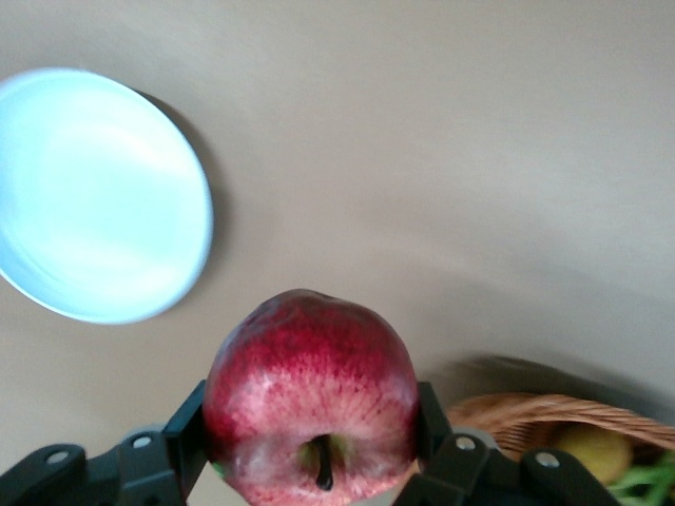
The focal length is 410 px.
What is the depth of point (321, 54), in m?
0.307
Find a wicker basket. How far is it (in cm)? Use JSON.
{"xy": [528, 431], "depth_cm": 38.1}
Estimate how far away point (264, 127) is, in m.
0.323
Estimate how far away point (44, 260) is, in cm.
35.0
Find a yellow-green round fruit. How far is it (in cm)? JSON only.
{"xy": [603, 450], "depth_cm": 34.1}
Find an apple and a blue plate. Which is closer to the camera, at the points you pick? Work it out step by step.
Apple: at (310, 406), depth ≈ 11.4 cm
Blue plate: at (107, 210), depth ≈ 34.0 cm
Depths: 11.4 < 34.0
Closer to the camera: apple
